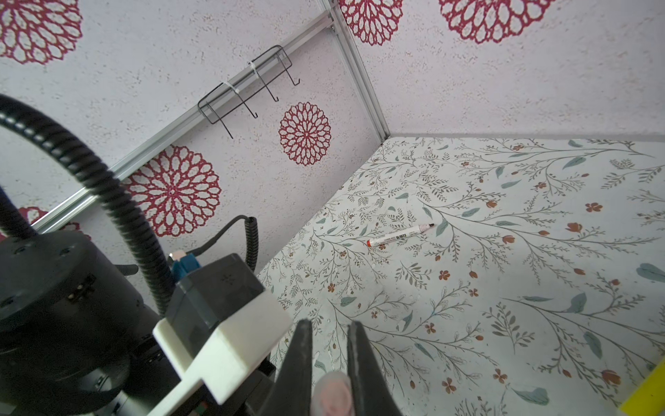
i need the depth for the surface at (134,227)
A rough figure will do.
9 cm

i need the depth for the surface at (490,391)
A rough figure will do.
25 cm

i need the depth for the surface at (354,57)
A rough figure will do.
69 cm

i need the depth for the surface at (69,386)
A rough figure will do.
13 cm

